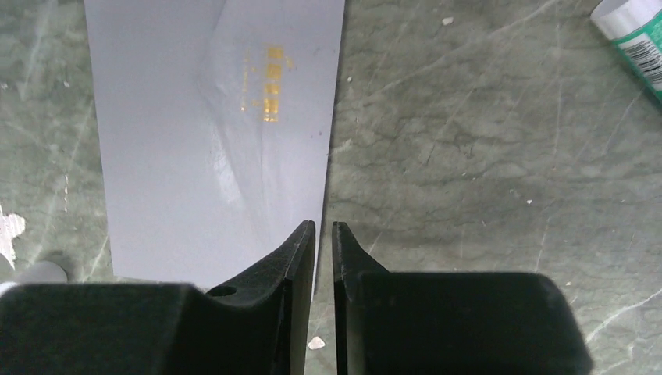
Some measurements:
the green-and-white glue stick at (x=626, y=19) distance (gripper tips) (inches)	5.7
